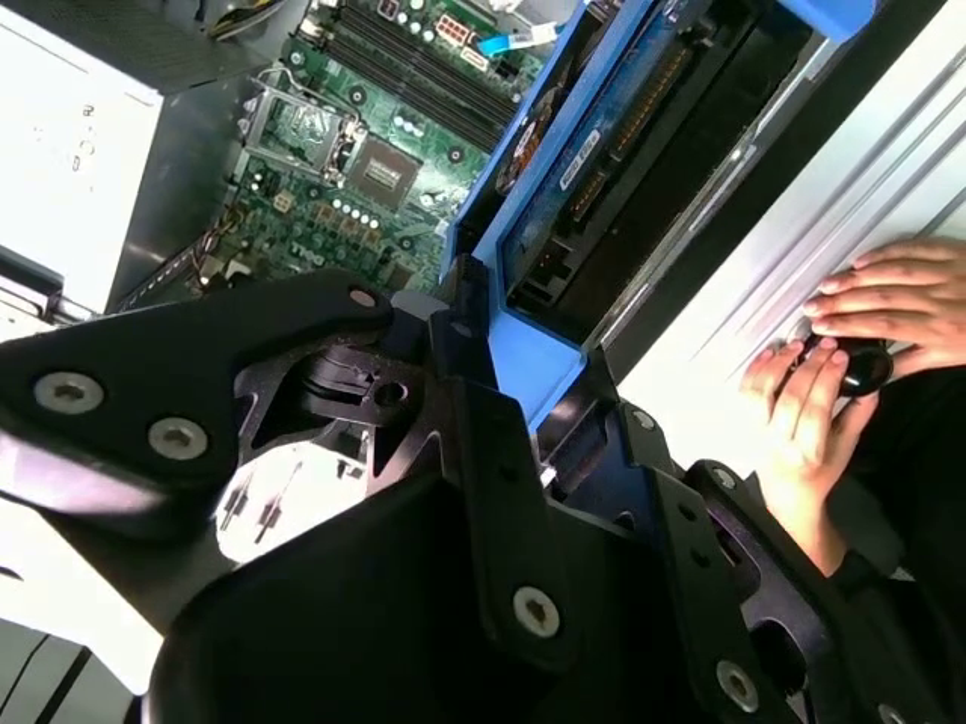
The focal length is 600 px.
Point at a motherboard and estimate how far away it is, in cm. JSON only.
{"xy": [381, 113], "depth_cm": 40.4}
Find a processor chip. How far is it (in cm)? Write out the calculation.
Pixel: (384, 174)
Opposite edges: (356, 159), (409, 188)
Apparent size = sqrt((409 - 356)^2 + (188 - 159)^2) = 60 px
Real size: about 4.1 cm
Depth = focal length * real size / apparent size = 600 * 4.1 / 60 = 41.0 cm
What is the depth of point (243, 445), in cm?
9.2
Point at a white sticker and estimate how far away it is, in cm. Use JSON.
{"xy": [589, 147], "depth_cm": 13.6}
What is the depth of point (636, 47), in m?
0.132
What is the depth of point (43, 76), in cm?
26.2
